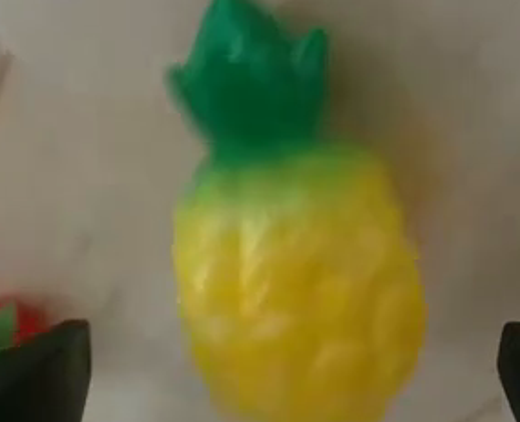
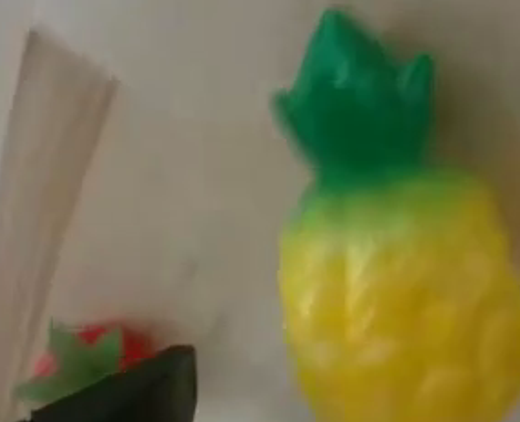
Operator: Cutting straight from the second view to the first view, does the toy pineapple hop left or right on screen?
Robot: left
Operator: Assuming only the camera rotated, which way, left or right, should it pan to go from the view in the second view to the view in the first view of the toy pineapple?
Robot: right
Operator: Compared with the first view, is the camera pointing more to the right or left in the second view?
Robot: left
